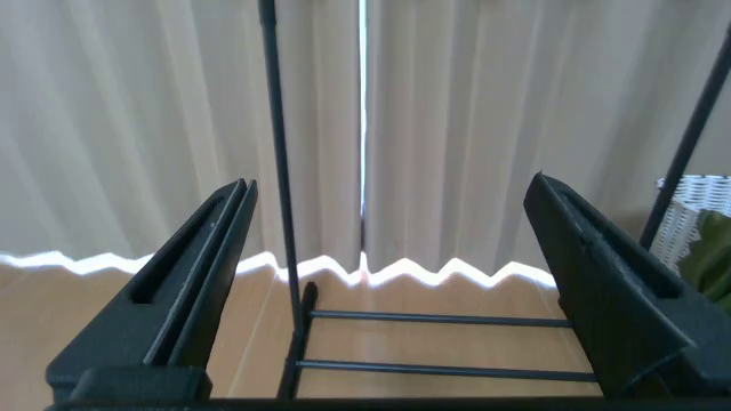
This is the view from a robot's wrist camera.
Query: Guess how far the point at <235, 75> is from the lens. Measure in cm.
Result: 92.5 cm.
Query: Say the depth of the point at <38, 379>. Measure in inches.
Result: Depth: 34.4 in.
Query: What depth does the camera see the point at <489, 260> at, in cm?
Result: The camera is 109.6 cm from the point at <489, 260>.
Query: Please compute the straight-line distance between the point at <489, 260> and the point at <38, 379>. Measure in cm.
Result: They're about 118.2 cm apart.
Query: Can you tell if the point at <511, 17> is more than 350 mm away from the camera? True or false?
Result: True
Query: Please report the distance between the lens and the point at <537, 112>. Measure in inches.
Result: Depth: 35.1 in.
